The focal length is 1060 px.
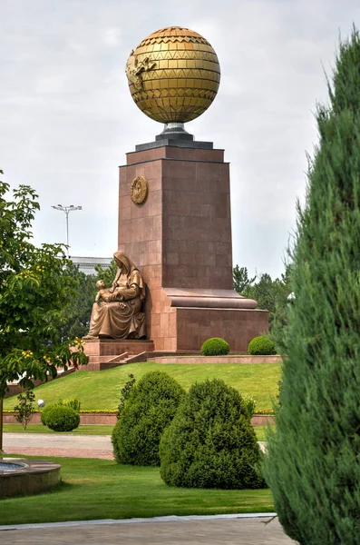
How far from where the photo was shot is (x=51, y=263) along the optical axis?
57.4ft

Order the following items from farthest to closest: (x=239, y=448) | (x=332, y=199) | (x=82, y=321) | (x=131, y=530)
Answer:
(x=82, y=321) → (x=239, y=448) → (x=131, y=530) → (x=332, y=199)

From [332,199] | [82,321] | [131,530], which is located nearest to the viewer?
[332,199]

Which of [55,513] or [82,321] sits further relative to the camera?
[82,321]

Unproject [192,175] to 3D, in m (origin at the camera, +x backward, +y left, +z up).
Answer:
(-44.75, -0.53, 4.06)

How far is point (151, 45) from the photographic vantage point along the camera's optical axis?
4378 cm

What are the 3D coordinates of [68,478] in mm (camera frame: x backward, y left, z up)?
(-16156, 1693, -3118)

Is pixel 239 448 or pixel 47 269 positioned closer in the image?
pixel 239 448

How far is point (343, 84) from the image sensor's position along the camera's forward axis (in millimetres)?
6484

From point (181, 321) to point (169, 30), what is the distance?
1209cm

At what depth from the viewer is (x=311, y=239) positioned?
6.36 metres

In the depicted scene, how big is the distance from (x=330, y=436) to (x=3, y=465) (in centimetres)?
1016

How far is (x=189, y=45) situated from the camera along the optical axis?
4372 cm

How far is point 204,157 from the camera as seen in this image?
45.3 metres

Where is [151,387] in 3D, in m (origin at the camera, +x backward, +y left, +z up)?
(-18.25, 0.48, -1.97)

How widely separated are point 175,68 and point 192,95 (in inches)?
57.7

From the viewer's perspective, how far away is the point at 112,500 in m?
12.8

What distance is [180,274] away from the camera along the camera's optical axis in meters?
44.4

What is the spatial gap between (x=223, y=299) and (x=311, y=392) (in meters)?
38.4

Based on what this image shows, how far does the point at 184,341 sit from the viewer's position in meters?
42.7

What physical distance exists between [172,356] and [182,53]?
499 inches

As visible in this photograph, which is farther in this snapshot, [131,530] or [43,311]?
[43,311]

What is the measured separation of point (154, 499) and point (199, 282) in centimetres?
3224
